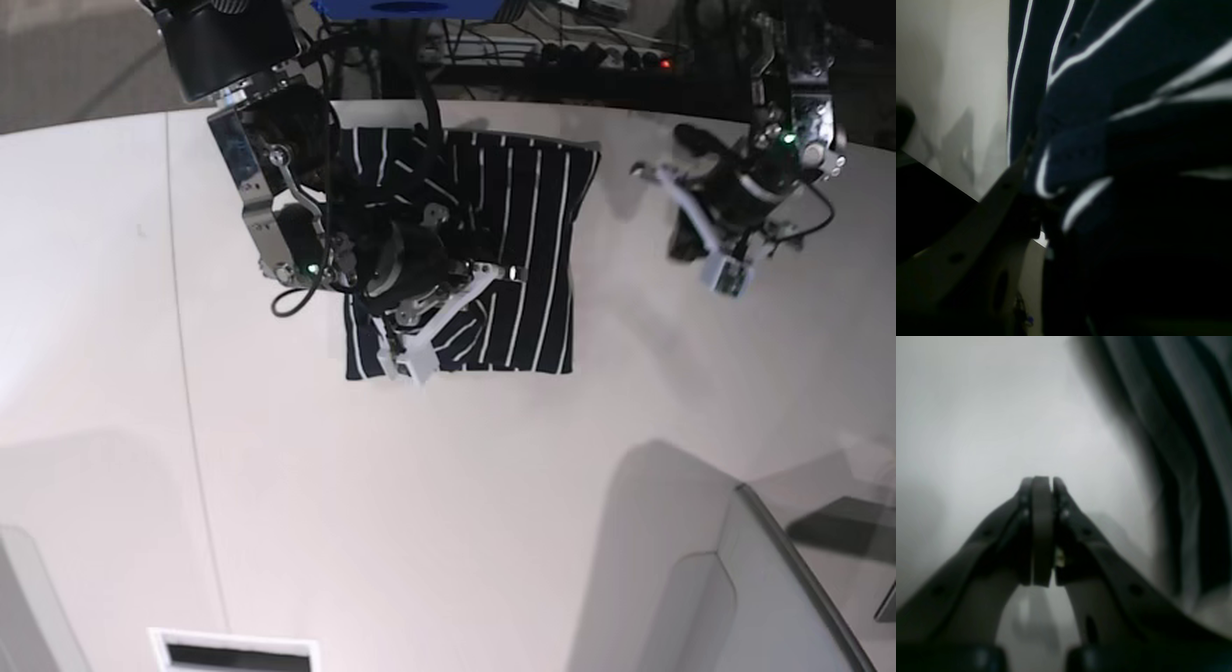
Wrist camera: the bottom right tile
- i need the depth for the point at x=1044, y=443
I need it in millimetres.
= 184
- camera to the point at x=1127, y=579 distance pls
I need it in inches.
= 2.7
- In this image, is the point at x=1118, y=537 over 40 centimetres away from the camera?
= no
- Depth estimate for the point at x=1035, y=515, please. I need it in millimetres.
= 97
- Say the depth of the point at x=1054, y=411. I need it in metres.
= 0.183
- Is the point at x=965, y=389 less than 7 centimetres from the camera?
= no
